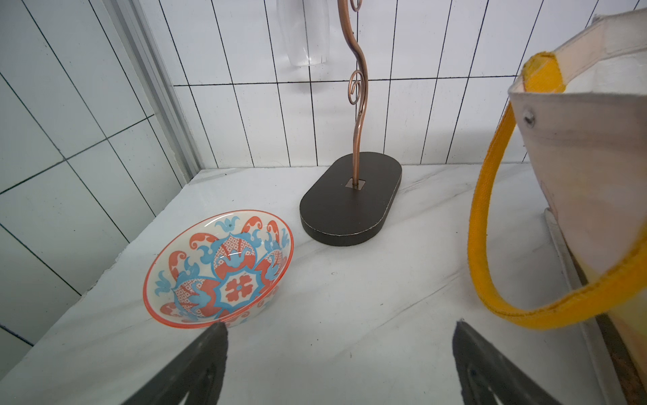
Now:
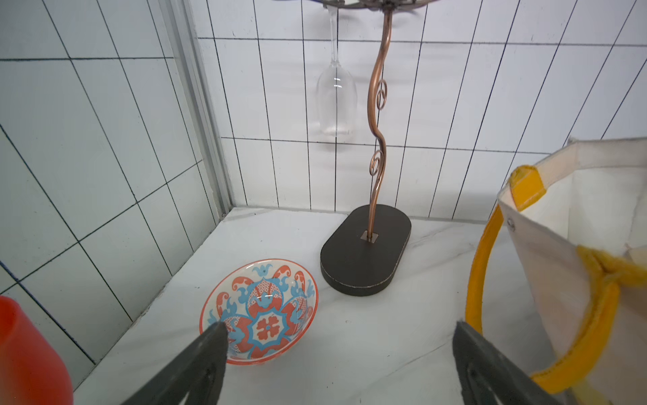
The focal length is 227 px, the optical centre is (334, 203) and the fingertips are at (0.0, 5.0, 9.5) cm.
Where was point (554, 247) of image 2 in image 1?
[601, 120]
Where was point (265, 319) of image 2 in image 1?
[236, 279]
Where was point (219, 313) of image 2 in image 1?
[174, 275]
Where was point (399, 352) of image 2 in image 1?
[393, 299]
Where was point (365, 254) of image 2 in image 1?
[351, 201]
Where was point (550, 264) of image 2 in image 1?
[590, 152]
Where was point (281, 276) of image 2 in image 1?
[252, 230]
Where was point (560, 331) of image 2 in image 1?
[596, 242]
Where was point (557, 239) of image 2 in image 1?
[610, 101]
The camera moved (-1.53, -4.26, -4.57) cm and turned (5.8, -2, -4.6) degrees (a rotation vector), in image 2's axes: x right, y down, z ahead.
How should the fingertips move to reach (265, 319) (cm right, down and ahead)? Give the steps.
Match in image 1: (236, 279)
Lens distortion: small
Corrected for the turn = (236, 279) rotated by (-5.8, 2, 4.6) degrees = (235, 296)
Parallax in x = 235 - 265 = -30 px
Pixels from centre = 235 - 334 = -99 px
Depth = (focal length * move right - pixels from centre * move ahead) / parallax = (227 * (-1.53) - (-99) * (-4.57)) / (-30) = (-347.31 - 452.43) / (-30) = -799.74 / (-30) = 26.7 cm
Right of the camera ≈ -8.1 cm
Down from the camera ≈ 12.7 cm
From the fingertips = (right, down, depth) - fingertips = (-8.1, 12.7, 26.7) - (0.0, 5.0, 9.5) = (-8.1, 7.7, 17.2) cm
Between the fingers? no
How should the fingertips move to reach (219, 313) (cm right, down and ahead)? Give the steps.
Match in image 1: (174, 275)
Lens distortion: small
Corrected for the turn = (174, 275) rotated by (-5.8, 2, 4.6) degrees = (174, 286)
Parallax in x = 174 - 219 = -45 px
Pixels from centre = 174 - 334 = -160 px
Depth = (focal length * move right - pixels from centre * move ahead) / parallax = (227 * (-1.53) - (-160) * (-4.57)) / (-45) = (-347.31 - 731.2) / (-45) = -1078.51 / (-45) = 24.0 cm
Right of the camera ≈ -12.2 cm
Down from the camera ≈ 10.9 cm
From the fingertips = (right, down, depth) - fingertips = (-12.2, 10.9, 24.0) - (0.0, 5.0, 9.5) = (-12.2, 5.9, 14.5) cm
Between the fingers? no
